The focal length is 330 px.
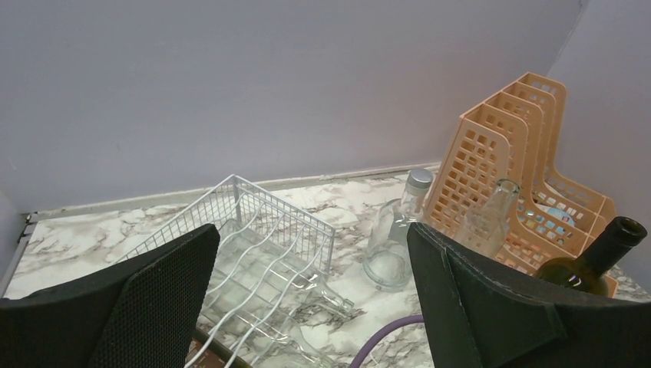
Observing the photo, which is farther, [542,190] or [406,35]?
[542,190]

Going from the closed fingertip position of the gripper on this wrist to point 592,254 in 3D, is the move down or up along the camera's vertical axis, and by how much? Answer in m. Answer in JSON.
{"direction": "down", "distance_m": 0.056}

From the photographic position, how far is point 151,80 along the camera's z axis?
22.13 inches

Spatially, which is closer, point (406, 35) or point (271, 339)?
point (271, 339)

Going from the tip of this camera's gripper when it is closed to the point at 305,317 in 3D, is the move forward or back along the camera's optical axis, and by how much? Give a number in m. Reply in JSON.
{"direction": "forward", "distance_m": 0.389}

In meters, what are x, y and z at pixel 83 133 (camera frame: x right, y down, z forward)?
(-0.437, -0.097, 0.587)

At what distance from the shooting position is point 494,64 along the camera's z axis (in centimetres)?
74.9

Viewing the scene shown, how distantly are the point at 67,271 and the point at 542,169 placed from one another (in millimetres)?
926

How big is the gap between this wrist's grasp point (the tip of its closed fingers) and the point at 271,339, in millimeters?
421

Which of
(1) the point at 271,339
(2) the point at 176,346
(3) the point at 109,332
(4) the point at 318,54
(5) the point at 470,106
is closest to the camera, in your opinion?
(3) the point at 109,332

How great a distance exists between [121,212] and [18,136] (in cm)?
20.5

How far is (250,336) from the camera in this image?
504 millimetres

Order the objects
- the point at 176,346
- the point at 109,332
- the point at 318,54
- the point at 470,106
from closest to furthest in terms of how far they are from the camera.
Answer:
1. the point at 109,332
2. the point at 176,346
3. the point at 318,54
4. the point at 470,106

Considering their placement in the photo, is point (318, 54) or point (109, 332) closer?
point (109, 332)

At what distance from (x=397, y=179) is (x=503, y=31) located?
0.395 m

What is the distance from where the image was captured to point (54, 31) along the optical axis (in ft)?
1.574

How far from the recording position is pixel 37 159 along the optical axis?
0.593 metres

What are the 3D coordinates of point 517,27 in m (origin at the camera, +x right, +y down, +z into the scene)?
(0.404, -0.344, 0.702)

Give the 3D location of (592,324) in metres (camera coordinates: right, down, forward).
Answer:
(0.039, 0.020, 0.049)

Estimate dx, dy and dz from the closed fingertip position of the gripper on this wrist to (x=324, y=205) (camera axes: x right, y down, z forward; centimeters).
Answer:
(-0.2, 1.9, 58.7)

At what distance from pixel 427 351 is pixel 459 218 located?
237 mm

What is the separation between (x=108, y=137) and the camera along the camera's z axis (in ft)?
1.987

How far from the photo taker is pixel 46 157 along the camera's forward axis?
596 mm

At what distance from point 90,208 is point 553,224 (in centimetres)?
93.0

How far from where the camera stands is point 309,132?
727 millimetres

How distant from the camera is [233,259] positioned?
1.989ft

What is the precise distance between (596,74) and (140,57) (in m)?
0.914
